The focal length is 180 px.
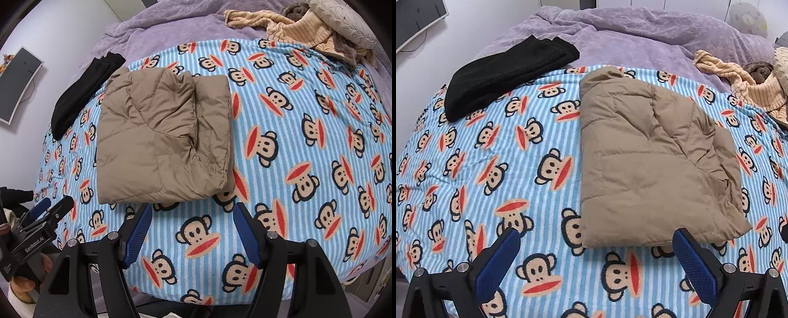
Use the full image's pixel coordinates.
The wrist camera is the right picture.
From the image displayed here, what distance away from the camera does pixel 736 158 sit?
27.3cm

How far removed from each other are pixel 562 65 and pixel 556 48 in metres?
0.08

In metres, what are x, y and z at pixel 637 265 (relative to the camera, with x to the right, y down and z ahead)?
(0.074, 0.173, 0.255)

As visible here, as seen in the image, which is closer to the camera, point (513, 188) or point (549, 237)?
point (549, 237)

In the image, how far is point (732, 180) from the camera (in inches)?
10.12

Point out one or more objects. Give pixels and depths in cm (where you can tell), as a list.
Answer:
- purple fleece cover (638,32): 74.7 cm
- striped beige garment (750,84)
- tan puffer jacket (650,164): 24.7 cm
- blue striped monkey-print blanket (500,157): 36.9 cm
- monitor (402,26)
- folded black garment (505,75): 46.6 cm

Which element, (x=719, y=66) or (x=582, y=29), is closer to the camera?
(x=719, y=66)

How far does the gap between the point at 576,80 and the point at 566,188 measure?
1.085ft

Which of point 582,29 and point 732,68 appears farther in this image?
point 582,29

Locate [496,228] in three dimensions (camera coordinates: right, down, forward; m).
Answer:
(-0.179, 0.125, 0.288)

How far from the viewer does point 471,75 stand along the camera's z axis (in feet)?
1.57

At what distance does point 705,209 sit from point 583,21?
97.6cm

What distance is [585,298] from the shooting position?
0.22m

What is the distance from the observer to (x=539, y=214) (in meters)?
0.30

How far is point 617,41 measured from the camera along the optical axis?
68.5 centimetres

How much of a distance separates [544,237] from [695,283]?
268mm

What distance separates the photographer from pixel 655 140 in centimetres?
27.5

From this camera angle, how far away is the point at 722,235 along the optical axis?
19.2 cm
